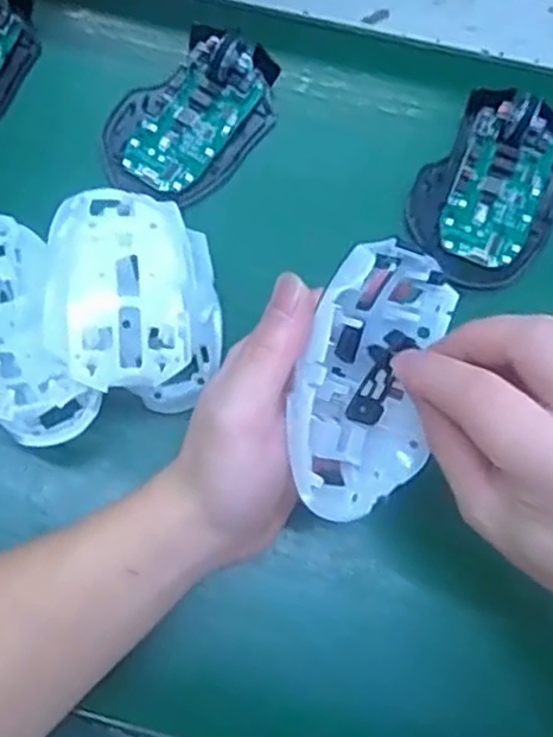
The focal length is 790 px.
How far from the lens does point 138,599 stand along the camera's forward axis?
33.3 cm

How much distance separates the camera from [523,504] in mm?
292

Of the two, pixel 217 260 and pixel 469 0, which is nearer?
pixel 217 260

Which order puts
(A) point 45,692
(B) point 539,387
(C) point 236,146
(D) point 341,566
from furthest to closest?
(C) point 236,146
(D) point 341,566
(A) point 45,692
(B) point 539,387

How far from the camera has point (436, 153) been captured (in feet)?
1.508

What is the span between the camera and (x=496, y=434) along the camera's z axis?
284mm

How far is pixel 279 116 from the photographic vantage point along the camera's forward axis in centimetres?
45.5

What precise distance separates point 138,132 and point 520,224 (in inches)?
8.50

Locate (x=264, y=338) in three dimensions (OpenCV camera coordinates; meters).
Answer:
(-0.006, -0.012, 0.313)

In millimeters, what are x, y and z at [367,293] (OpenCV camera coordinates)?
(38, -33, 354)

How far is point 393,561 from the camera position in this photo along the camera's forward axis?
0.401m

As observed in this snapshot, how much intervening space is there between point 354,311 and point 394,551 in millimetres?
127

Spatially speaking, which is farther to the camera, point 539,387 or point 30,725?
point 30,725

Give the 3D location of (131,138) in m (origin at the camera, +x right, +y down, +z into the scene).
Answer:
(-0.083, -0.130, 0.436)

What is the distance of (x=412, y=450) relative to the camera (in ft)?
1.173

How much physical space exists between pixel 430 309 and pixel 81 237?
0.514 ft

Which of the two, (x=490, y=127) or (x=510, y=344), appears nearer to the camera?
(x=510, y=344)

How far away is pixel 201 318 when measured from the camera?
39.2 centimetres

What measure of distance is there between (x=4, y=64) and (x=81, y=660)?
0.328 m

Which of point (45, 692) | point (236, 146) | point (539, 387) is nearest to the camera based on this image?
point (539, 387)

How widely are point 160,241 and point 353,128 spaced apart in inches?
6.37

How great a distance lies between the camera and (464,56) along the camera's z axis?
18.78 inches

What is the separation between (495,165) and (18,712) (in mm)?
366
